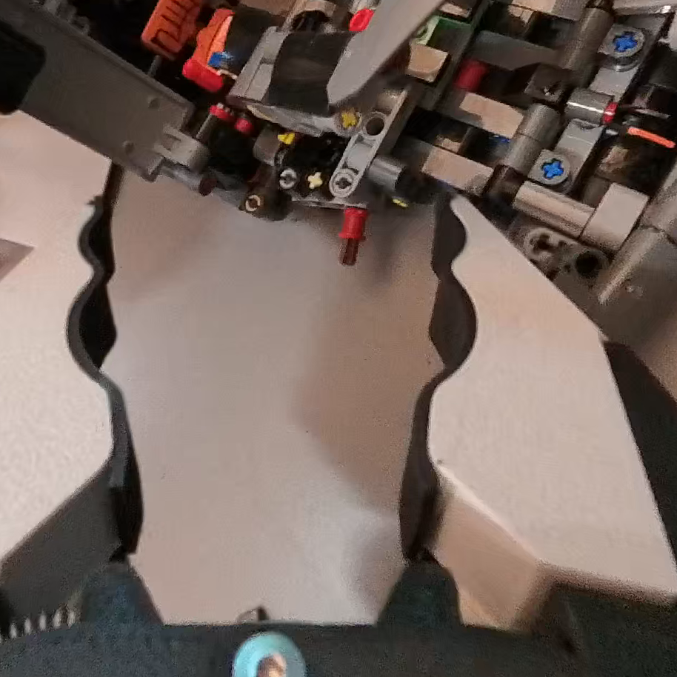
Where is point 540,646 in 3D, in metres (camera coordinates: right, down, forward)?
(0.016, 0.025, 0.057)

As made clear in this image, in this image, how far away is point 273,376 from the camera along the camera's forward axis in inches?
7.30

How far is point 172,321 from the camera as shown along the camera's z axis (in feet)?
0.664

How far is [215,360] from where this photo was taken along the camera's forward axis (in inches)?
7.65

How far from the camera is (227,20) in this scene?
0.152 metres

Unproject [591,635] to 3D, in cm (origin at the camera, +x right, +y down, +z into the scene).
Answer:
(2.2, 2.6, 6.2)

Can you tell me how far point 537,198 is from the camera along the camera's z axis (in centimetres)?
13.7

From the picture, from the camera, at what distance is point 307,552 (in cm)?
17.8

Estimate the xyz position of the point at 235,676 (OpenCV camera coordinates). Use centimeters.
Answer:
(-0.9, 2.7, 5.3)

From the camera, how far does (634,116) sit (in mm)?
137

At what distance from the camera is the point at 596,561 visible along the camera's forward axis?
68 mm

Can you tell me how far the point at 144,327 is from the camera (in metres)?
0.207
